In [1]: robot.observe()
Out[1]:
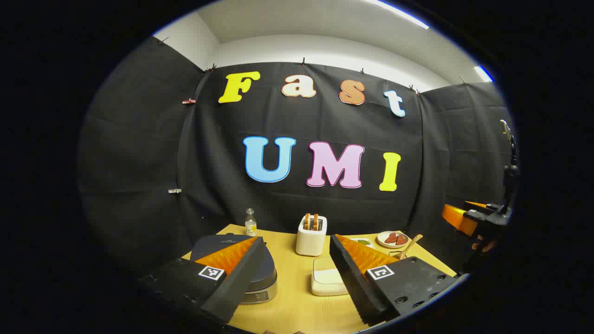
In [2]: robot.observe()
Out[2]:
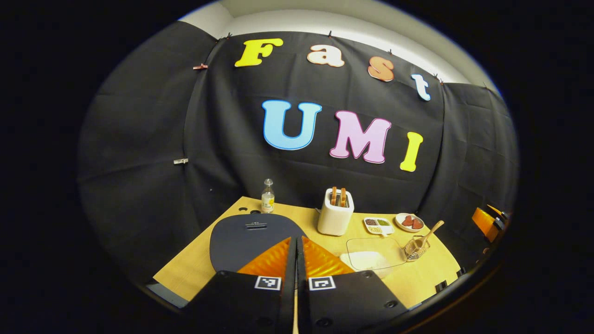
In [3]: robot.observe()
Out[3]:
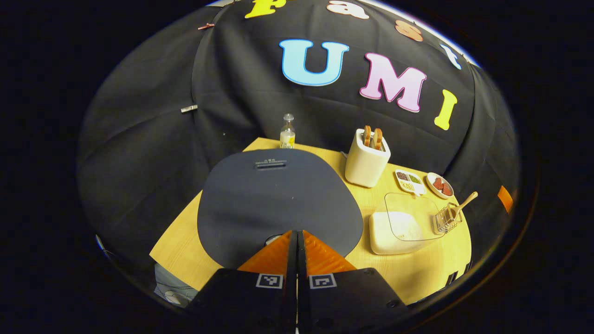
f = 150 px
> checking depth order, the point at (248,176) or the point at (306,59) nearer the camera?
point at (248,176)
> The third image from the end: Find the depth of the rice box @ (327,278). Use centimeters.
38.2
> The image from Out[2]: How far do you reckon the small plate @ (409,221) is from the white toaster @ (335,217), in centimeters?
49.9
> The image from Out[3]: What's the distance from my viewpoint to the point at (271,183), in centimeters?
20.4
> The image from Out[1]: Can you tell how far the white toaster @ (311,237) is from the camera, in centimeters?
55.9
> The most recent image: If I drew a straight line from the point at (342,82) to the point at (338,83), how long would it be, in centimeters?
1.6
